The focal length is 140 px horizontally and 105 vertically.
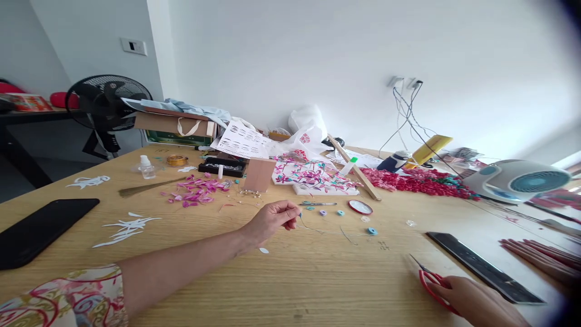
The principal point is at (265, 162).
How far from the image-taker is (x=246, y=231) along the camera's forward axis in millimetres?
223

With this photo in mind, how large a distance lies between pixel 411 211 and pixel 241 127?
0.88 m

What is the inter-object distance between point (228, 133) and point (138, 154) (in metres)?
0.39

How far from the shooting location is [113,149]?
0.99 metres

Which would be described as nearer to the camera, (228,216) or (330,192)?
(228,216)

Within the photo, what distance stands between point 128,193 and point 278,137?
2.437 feet

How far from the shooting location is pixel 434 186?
718 millimetres

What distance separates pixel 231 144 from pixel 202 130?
0.502 feet

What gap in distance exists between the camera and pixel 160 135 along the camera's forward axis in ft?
2.22

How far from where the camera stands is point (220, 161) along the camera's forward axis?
1.941 feet

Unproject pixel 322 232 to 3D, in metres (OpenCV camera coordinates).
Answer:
(0.142, 0.230, 0.353)

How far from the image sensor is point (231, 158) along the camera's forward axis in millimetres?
658

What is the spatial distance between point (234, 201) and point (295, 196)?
0.20 metres

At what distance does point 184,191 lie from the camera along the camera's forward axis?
0.41 metres

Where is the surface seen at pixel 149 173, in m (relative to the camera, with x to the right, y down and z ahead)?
(-0.361, 0.045, 0.442)

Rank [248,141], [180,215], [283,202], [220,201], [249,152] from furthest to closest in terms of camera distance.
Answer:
1. [248,141]
2. [249,152]
3. [220,201]
4. [180,215]
5. [283,202]

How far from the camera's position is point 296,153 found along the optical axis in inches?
31.24

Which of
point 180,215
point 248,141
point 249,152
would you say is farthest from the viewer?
point 248,141

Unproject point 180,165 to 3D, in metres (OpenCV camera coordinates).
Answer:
(-0.324, 0.011, 0.543)

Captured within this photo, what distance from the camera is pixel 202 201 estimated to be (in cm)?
38.6

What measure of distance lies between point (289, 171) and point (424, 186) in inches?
27.89

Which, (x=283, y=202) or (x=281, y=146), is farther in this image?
(x=281, y=146)
